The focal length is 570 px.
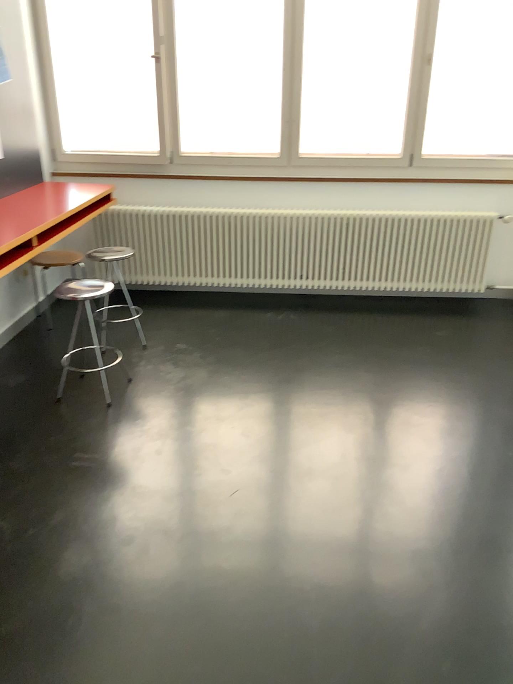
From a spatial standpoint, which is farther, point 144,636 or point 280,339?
point 280,339

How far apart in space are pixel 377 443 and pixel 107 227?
8.97 feet

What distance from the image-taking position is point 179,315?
4.12 m

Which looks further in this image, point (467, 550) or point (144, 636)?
point (467, 550)

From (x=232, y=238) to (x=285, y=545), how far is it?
2737mm

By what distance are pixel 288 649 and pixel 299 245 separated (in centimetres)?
311

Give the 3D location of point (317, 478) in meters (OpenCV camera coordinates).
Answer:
(0.27, 0.62, 2.43)

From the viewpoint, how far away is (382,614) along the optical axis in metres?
1.80

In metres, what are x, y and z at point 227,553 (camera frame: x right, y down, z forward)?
(-0.10, 0.78, 2.03)

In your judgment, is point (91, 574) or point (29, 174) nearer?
point (91, 574)

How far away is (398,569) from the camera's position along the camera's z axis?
1970 mm

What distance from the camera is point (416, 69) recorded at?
3945mm

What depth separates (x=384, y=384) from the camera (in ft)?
10.4

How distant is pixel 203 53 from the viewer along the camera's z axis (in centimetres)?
407

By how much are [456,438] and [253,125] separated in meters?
2.75

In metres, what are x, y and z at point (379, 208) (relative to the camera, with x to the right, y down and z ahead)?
(0.92, -0.93, 4.21)

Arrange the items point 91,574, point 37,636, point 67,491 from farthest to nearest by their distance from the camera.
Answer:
1. point 67,491
2. point 91,574
3. point 37,636

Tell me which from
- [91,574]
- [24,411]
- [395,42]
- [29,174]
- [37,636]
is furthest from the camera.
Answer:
[395,42]

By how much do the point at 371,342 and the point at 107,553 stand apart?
7.32 feet

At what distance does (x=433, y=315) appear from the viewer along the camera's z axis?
13.5ft

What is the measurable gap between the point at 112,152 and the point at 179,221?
2.50 feet

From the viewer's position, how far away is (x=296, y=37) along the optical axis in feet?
12.9

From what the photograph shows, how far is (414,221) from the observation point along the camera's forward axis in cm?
420
